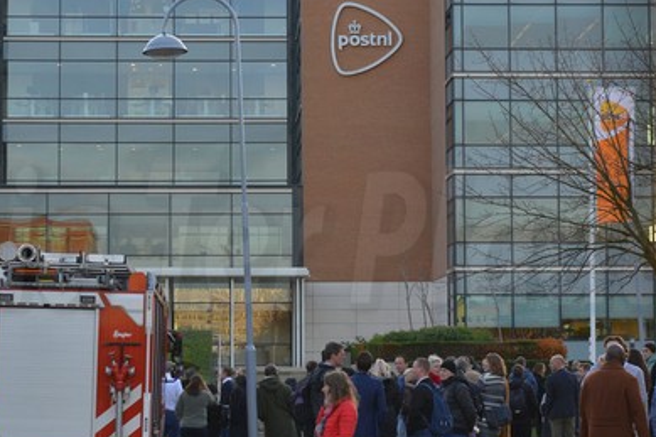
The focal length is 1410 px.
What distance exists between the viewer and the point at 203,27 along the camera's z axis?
57.0m

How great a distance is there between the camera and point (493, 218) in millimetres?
50743

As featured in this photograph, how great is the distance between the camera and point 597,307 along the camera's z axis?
166 feet

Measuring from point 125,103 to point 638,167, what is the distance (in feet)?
134

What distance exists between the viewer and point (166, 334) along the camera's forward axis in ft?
62.9

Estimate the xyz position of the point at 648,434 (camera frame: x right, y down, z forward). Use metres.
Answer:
(2.85, 1.92, 12.61)

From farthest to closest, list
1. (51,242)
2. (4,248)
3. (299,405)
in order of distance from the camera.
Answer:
1. (51,242)
2. (299,405)
3. (4,248)

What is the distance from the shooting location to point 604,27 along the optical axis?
49918 mm

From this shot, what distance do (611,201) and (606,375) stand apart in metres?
6.06

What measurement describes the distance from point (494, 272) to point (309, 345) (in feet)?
27.7

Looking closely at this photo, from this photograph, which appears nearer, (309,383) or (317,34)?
(309,383)

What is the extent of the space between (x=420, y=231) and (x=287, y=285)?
5581 mm

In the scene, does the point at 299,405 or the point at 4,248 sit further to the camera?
the point at 299,405

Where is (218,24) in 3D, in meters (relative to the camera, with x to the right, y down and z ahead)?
(-4.46, -7.89, 57.24)

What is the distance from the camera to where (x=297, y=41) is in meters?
56.8

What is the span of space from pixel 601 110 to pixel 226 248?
3449 centimetres

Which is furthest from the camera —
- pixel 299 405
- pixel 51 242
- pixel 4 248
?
pixel 51 242

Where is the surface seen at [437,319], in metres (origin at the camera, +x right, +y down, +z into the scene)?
(4.14, 3.83, 53.34)

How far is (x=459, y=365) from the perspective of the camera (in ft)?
61.7

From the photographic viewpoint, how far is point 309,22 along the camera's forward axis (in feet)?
181

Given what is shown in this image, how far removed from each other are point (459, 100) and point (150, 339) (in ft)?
123

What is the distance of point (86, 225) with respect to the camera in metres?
54.6

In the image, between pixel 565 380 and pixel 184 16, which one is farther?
pixel 184 16
